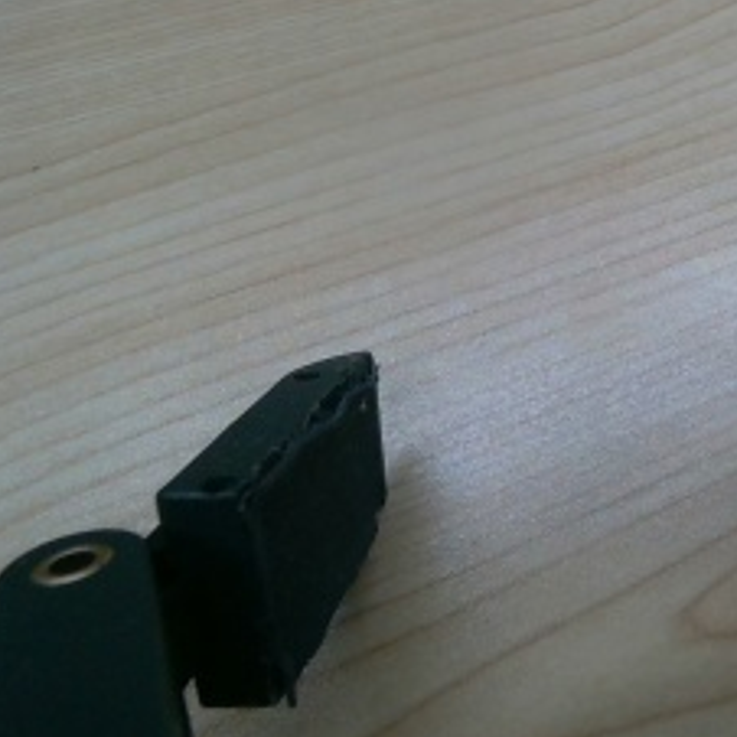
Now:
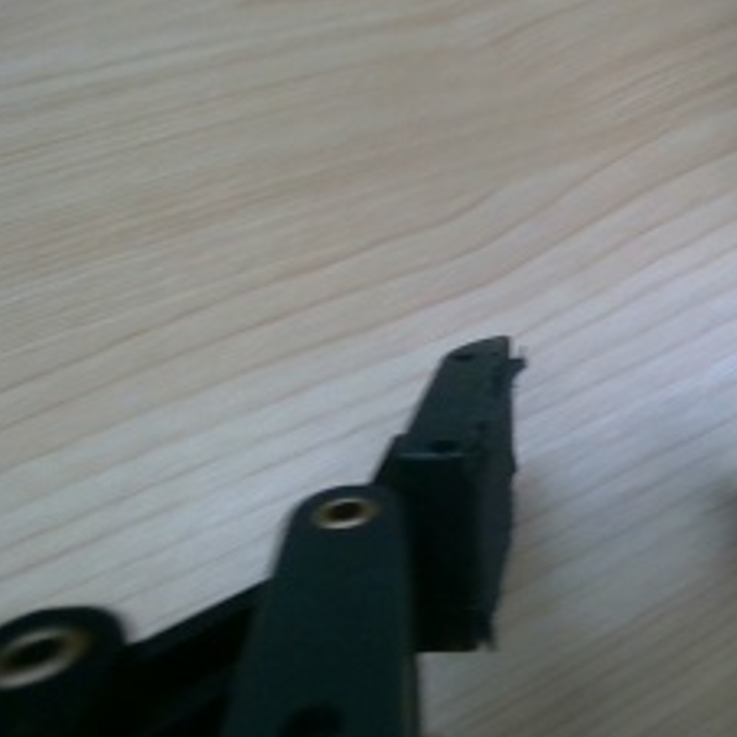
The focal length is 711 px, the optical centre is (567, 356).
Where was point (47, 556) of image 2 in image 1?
[249, 233]
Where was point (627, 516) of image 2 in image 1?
out of view
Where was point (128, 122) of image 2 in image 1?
out of view
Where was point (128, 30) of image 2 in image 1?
out of view
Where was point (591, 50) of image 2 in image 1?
out of view
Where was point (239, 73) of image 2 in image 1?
out of view
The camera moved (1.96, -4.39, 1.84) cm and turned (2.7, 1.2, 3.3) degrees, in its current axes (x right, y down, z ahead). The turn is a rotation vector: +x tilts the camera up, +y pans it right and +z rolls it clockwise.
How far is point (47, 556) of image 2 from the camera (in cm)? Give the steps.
In image 1: (249, 233)
Lens distortion: small
With the camera's turn undone = (249, 233) rotated by (-2.7, -1.2, -3.3) degrees = (227, 285)
Disparity in y = 285 - 556 = -271 px
Pixels from centre = 285 - 356 = -71 px
Depth = (focal length · move down - pixels from centre · move ahead) / disparity = (711 · (-4.39) - (-71) · 1.84) / (-271) = (-3121.29 - (-130.64)) / (-271) = -2990.65 / (-271) = 11.0 cm
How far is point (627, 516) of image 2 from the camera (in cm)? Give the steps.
In image 1: out of view, so can't triangulate
Depth ≈ 11.2 cm
